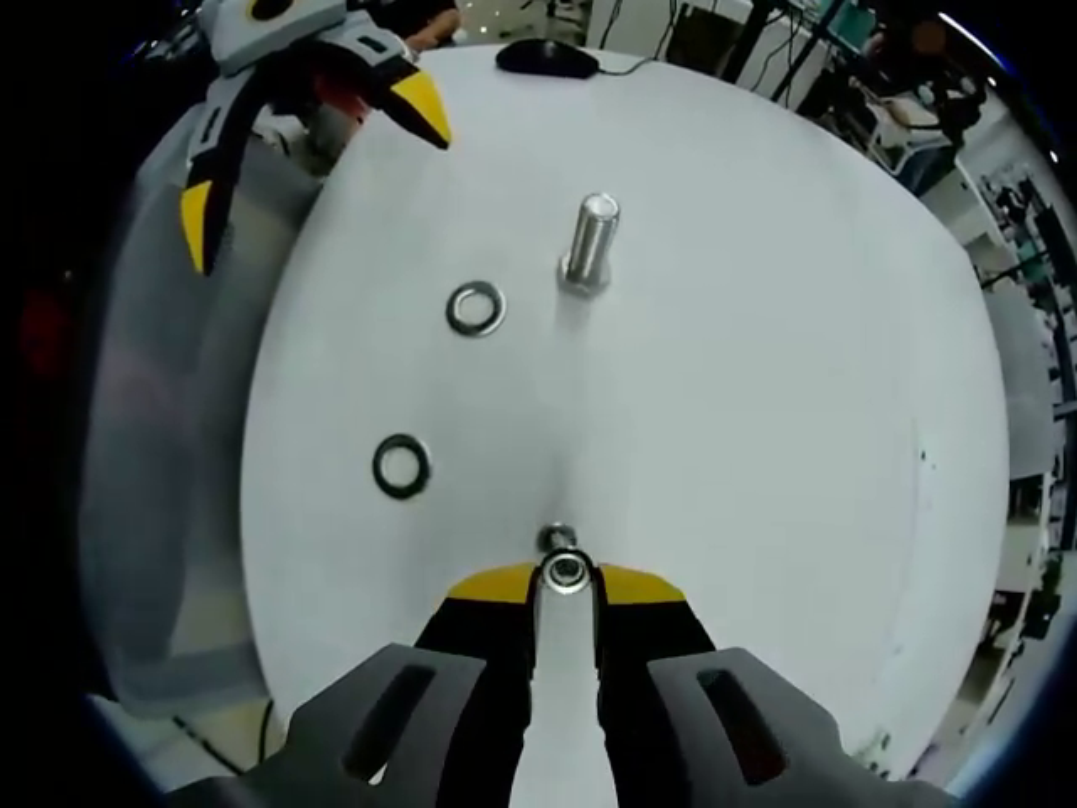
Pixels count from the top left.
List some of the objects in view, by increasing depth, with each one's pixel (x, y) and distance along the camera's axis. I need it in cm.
- metal washer ring: [399, 440]; 18.2 cm
- silver metal bolt: [584, 270]; 18.3 cm
- metal washer ring: [498, 303]; 19.8 cm

